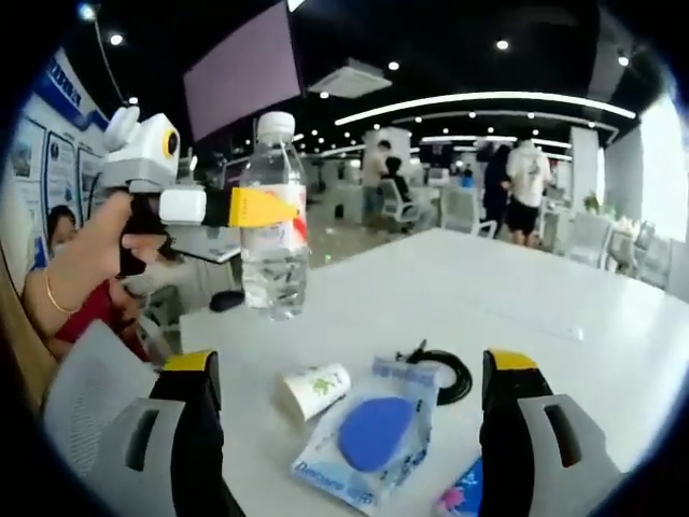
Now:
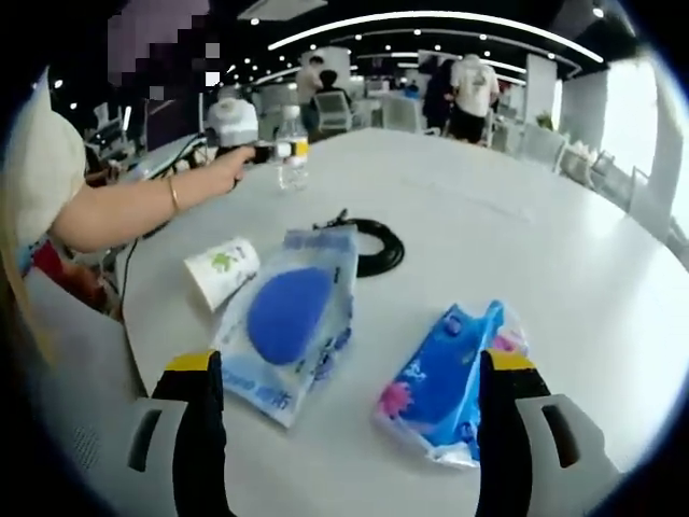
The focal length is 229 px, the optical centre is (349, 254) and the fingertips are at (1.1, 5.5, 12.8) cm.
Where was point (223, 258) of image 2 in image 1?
[322, 383]
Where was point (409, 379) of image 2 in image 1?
[464, 485]
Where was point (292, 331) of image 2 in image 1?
[377, 447]
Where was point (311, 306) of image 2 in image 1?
[395, 429]
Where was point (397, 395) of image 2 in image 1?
[454, 496]
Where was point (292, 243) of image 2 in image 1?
[379, 371]
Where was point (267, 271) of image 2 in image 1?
[357, 394]
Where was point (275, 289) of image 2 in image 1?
[364, 411]
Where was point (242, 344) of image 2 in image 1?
[333, 452]
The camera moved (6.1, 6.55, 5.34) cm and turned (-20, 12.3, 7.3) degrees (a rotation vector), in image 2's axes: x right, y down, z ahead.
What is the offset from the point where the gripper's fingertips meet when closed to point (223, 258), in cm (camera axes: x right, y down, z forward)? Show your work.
In image 1: (322, 383)
Lens distortion: too large to triangulate
Estimated depth: about 21.6 cm
Right of the camera: about -13.3 cm
Down from the camera: about 0.5 cm
From the fingertips = (right, down, depth) - fingertips = (-13.3, 0.5, 21.6) - (1.1, 5.5, 12.8) = (-14.4, -5.0, 8.8) cm
Between the fingers? no
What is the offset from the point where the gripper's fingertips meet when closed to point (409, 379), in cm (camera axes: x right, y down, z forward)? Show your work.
In image 1: (464, 485)
Lens distortion: too large to triangulate
Estimated depth: about 15.6 cm
Right of the camera: about 4.7 cm
Down from the camera: about 9.9 cm
From the fingertips = (right, down, depth) - fingertips = (4.7, 9.9, 15.6) - (1.1, 5.5, 12.8) = (3.6, 4.4, 2.8) cm
Between the fingers? no
